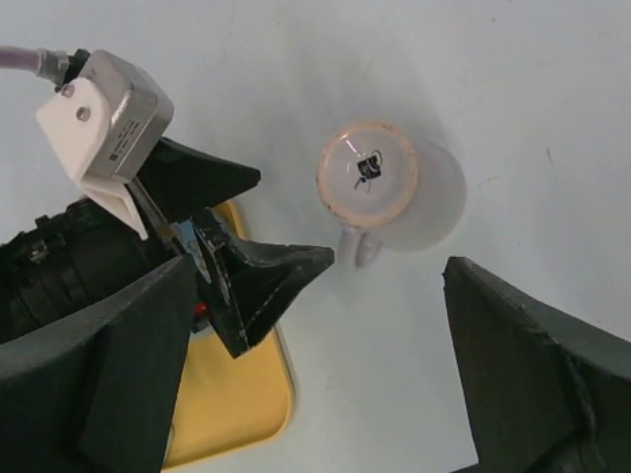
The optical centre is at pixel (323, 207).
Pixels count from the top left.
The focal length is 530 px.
Work out the vector from the gripper's fingertips to the handle, giving x, y, z in inches along the camera axes x forward, y left, z up.
(10.4, -1.1, -0.6)
The mug's position minus the fingertip position, in camera axes x forward, y left, z up, units of inches: what is it?
(6.4, -1.7, 1.1)
